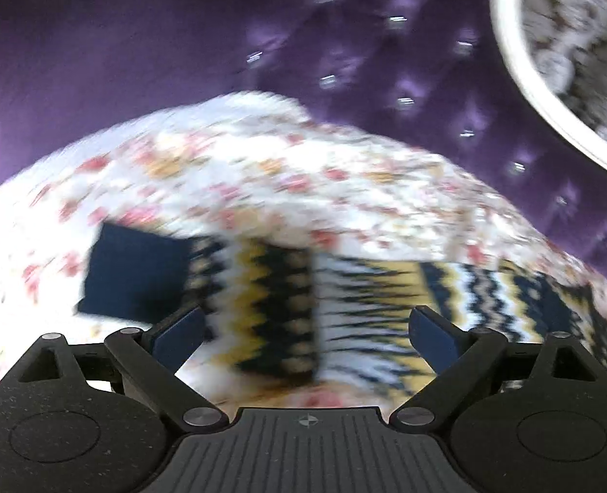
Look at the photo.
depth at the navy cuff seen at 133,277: 18.6 cm.
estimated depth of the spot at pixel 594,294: 35.4 cm.
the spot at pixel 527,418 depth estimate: 5.4 cm.
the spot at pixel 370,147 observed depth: 37.9 cm.
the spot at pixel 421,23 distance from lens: 37.0 cm.
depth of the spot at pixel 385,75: 41.3 cm.
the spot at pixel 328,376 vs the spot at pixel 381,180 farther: The spot at pixel 381,180.
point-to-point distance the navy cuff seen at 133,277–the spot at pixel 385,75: 38.1 cm.
